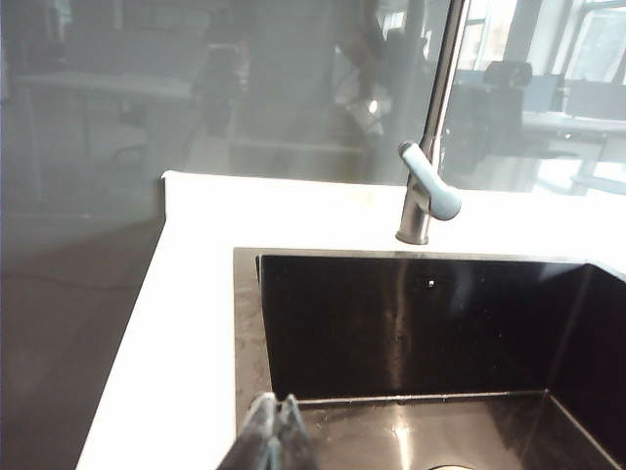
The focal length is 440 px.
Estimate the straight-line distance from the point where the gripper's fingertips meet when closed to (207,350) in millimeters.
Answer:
256

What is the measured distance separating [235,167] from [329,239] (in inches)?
6.72

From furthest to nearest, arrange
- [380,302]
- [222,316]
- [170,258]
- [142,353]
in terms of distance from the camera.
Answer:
1. [380,302]
2. [170,258]
3. [222,316]
4. [142,353]

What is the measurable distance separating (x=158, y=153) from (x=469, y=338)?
48.4 centimetres

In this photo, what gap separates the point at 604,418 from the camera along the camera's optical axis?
558 mm

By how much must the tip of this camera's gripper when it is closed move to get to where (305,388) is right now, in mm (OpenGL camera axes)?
(-11, -160, -485)

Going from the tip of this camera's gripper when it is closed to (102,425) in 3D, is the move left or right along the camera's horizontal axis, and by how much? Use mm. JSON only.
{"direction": "left", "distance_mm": 117}

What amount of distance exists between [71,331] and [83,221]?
177mm

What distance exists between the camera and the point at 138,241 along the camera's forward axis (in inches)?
25.03

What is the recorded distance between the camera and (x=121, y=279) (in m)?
0.65

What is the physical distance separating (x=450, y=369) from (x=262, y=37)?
506mm

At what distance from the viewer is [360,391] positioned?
1.959 ft

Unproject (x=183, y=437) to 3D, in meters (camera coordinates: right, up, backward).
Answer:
(-0.079, -0.115, -0.256)

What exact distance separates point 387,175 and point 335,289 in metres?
0.22

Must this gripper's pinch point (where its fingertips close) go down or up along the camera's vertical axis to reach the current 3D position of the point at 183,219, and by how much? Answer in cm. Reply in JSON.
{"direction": "up", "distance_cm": 6.0}

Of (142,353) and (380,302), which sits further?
(380,302)

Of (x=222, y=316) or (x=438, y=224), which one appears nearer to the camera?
(x=222, y=316)

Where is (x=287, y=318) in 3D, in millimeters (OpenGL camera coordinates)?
(-42, -100, -539)

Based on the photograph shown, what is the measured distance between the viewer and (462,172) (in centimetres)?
69.1

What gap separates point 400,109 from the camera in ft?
2.09

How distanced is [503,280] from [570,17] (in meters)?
0.39

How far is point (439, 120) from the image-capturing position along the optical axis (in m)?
0.55

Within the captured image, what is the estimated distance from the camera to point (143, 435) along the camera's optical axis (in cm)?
25.4

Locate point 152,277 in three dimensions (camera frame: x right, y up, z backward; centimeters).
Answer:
(-16.5, -4.0, -43.3)

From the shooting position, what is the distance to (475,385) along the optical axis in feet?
2.06

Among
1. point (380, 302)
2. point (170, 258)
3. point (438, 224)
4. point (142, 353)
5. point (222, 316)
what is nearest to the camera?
point (142, 353)
